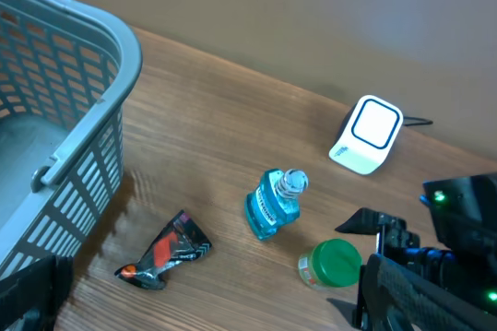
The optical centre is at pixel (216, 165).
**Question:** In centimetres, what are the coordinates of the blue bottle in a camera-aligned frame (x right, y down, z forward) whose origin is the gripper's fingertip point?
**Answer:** [8.0, 2.9, 31.2]

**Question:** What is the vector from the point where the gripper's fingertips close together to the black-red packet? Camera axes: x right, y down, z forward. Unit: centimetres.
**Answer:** [-5.2, 8.9, 36.9]

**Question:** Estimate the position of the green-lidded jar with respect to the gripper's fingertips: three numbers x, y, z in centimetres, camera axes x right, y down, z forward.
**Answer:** [16.2, 10.6, 32.2]

